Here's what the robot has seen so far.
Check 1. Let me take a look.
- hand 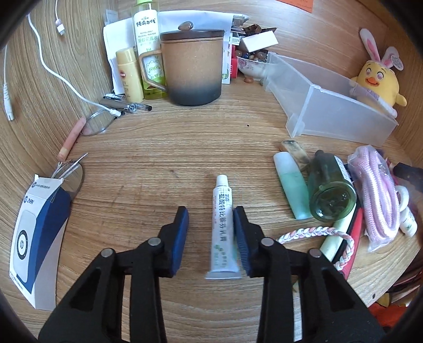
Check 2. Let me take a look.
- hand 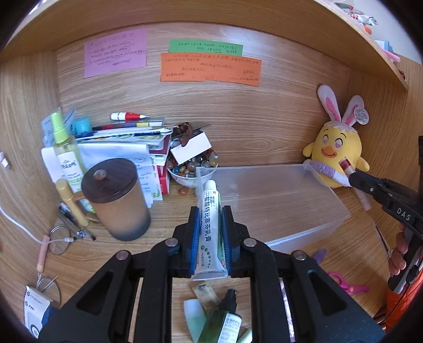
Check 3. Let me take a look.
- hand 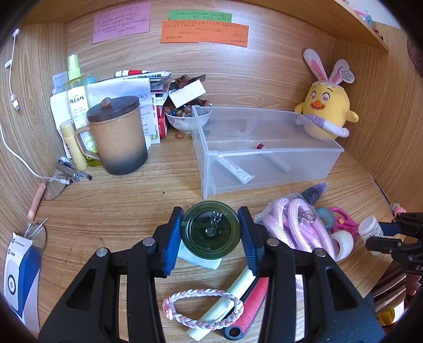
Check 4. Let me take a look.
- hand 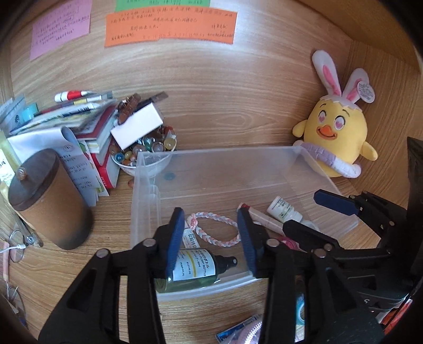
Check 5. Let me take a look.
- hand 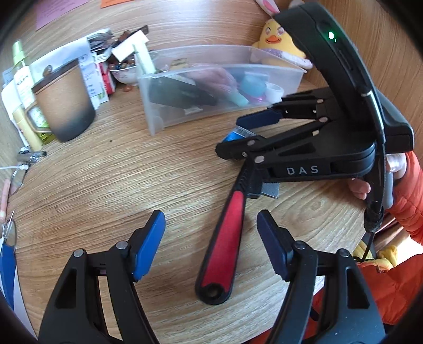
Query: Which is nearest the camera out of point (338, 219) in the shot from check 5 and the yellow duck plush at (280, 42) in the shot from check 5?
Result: point (338, 219) in the shot from check 5
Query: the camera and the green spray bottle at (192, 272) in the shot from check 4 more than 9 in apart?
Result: no
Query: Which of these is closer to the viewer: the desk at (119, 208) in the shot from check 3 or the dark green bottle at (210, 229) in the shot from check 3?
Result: the dark green bottle
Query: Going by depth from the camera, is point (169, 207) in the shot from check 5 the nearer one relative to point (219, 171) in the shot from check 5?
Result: yes
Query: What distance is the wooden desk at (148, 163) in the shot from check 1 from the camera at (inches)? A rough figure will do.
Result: 6 in
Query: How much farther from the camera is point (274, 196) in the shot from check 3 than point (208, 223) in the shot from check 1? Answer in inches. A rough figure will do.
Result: 4 in
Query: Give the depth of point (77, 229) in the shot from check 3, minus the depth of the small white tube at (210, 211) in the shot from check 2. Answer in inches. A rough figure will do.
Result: 2 in
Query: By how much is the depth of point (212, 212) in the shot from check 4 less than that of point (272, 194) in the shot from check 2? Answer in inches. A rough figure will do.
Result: 5 in
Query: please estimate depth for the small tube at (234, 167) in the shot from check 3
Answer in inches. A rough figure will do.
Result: 8 in
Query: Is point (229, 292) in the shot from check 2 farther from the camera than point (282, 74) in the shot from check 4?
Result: no
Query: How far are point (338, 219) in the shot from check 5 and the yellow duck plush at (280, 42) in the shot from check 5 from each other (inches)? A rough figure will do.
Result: 16 in
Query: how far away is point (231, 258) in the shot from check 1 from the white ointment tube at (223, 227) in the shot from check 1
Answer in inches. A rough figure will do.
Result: 1 in
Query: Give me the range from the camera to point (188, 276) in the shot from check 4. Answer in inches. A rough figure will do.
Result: 4 in
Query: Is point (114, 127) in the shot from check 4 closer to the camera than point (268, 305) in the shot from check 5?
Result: no
